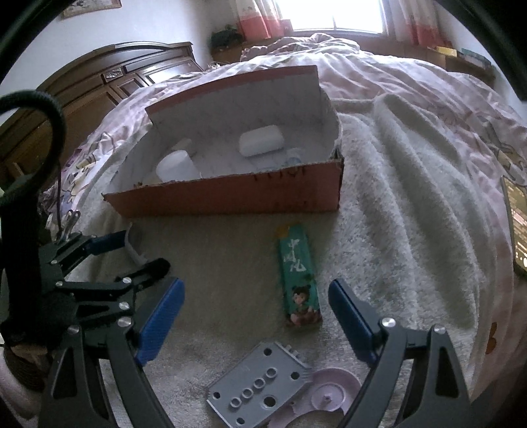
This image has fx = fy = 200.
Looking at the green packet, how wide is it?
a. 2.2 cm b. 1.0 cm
a. 2.2 cm
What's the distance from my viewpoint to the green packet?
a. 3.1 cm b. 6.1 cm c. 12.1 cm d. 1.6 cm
c. 12.1 cm
